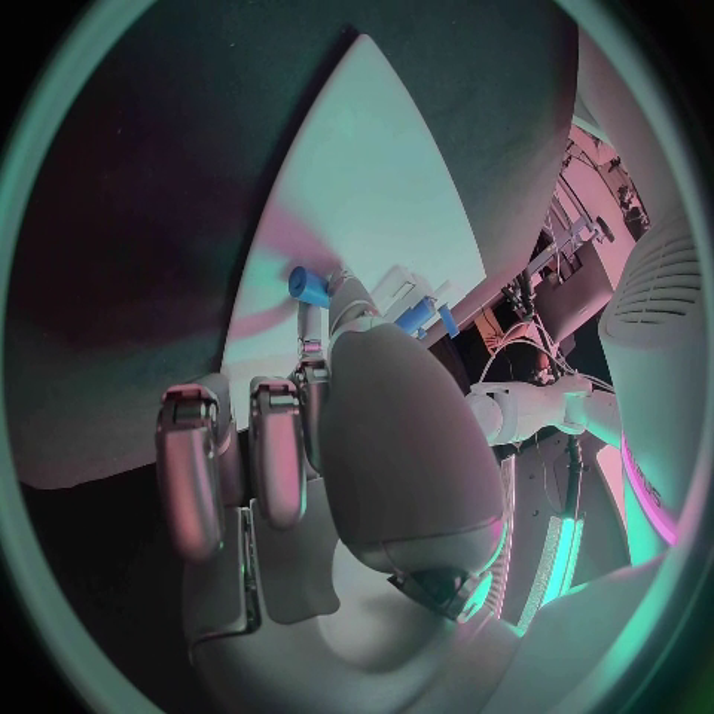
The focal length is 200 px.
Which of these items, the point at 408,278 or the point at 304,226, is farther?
the point at 408,278

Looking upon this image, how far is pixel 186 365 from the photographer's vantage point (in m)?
0.112

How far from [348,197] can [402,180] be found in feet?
0.102

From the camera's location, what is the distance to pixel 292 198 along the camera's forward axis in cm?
7.0

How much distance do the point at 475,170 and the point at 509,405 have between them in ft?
1.208

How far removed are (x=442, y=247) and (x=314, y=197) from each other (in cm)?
13.2

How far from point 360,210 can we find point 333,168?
27 millimetres

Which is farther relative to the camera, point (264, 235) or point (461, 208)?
point (461, 208)

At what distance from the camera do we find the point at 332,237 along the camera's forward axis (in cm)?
9.8

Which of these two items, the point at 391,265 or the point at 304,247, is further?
the point at 391,265

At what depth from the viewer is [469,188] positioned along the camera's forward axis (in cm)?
11.1

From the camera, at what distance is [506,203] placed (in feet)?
0.487

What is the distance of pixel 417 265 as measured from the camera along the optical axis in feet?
0.541

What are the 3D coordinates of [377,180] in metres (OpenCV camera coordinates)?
(0.012, -0.068, 0.082)

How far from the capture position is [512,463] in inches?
88.96

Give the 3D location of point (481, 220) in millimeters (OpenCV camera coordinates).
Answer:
(127, -106, 154)

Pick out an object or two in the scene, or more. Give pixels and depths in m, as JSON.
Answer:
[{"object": "board", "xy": [372, 180], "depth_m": 0.081}]

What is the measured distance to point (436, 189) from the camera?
3.97 inches
